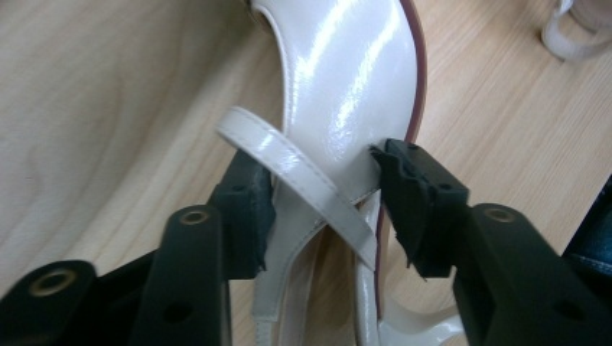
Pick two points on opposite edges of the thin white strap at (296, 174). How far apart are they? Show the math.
Actual size ≈ 5.8 cm
Edge pixels: (229, 113), (374, 246)
Size in the image = √((374 - 229)² + (246 - 113)²) = 197 px
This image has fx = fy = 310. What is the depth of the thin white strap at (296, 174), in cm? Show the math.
Depth = focal length · actual size / size in the image = 310 · 5.8 / 197 = 9.1 cm
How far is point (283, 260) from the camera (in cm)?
9.8
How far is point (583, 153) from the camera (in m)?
0.197
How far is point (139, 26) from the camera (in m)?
0.138
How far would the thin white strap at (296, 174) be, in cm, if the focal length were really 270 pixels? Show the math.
Depth = focal length · actual size / size in the image = 270 · 5.8 / 197 = 7.9 cm
